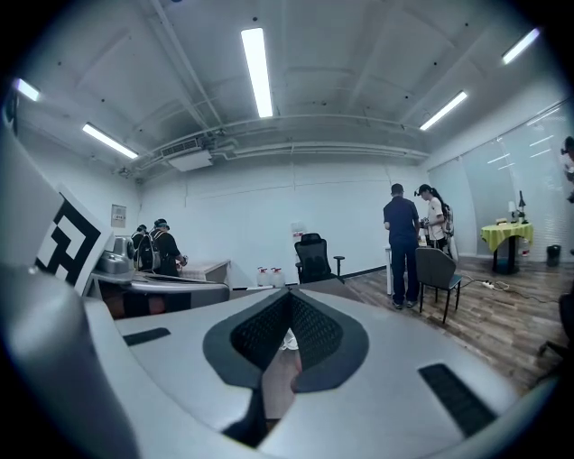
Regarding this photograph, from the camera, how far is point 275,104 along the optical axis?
1.936m

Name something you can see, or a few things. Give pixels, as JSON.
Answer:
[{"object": "cup", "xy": [289, 339]}]

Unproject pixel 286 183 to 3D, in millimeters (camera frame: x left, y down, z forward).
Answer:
(12, -1059, 3032)

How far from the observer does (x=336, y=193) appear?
3002mm

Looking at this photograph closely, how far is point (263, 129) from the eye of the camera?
2473mm

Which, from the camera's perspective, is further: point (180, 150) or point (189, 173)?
point (189, 173)

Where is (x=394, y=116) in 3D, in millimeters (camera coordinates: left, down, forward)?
(-2882, -3012, 2382)

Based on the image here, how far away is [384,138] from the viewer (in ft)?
9.277

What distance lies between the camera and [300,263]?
1871 mm

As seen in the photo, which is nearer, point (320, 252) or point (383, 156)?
point (320, 252)

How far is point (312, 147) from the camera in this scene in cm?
258.3

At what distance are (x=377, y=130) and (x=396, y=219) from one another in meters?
3.182

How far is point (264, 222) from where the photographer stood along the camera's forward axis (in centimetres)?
296.3

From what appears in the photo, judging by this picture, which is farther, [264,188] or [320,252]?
[264,188]

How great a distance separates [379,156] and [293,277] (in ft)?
12.909

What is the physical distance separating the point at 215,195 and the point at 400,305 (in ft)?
13.331

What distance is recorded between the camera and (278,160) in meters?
3.081

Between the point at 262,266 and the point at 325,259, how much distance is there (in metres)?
1.426
